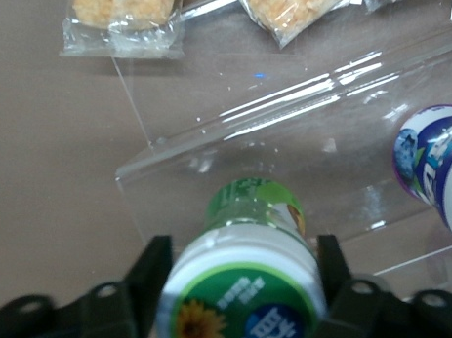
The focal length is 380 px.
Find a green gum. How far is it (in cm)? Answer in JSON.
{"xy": [244, 279], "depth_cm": 11.2}
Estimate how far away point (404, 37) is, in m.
0.268
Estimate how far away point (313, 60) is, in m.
0.271
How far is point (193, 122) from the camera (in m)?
0.277
